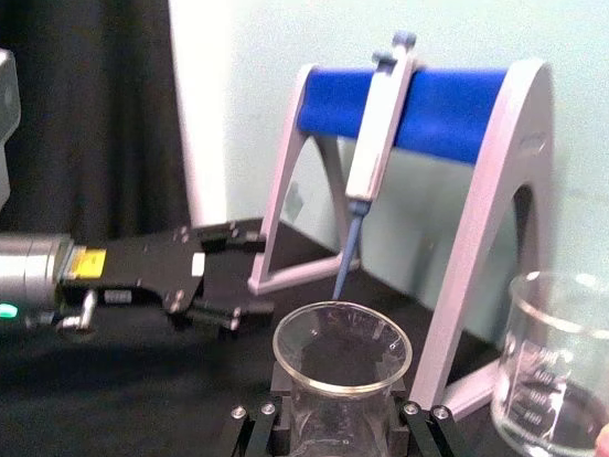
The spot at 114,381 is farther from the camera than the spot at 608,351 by 12.6 centimetres.
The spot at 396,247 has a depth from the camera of 56.5 centimetres.
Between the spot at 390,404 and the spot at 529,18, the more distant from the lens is the spot at 529,18.
